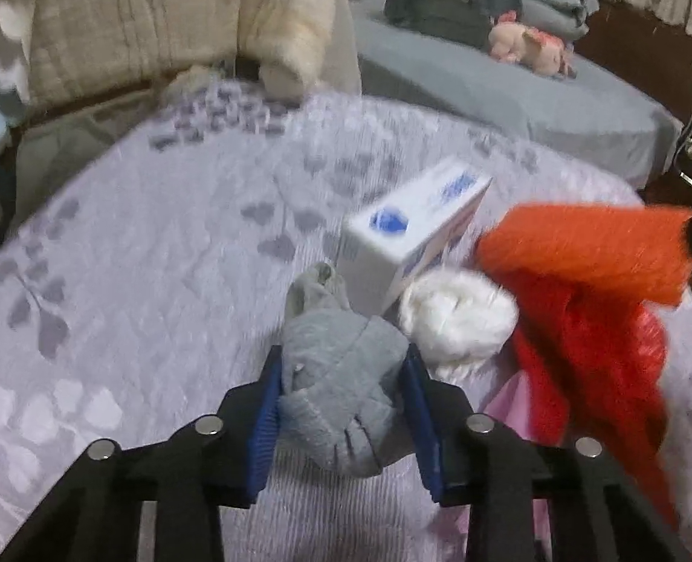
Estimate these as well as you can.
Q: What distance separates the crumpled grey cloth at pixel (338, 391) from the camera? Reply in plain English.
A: About 10.3 cm.
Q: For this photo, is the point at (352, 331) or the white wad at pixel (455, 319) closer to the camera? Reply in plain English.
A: The closer one is the point at (352, 331).
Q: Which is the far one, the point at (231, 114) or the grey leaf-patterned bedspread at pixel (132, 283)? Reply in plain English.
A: The point at (231, 114) lies farther out.
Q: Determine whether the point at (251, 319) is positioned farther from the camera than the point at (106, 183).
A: no
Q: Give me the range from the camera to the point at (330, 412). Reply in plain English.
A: Close to 10.2 cm.
